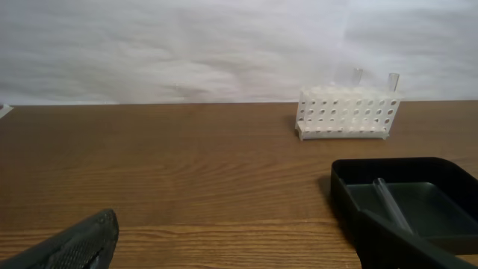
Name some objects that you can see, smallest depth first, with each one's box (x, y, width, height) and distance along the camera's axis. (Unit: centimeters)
clear test tube: [373, 178, 41, 56], 32.4 cm
black plastic tray: [331, 158, 147, 97], 34.7 cm
white test tube rack: [296, 69, 106, 71], 45.6 cm
clear test tube: [351, 68, 12, 19], 61.4 cm
clear test tube: [388, 73, 12, 19], 61.6 cm

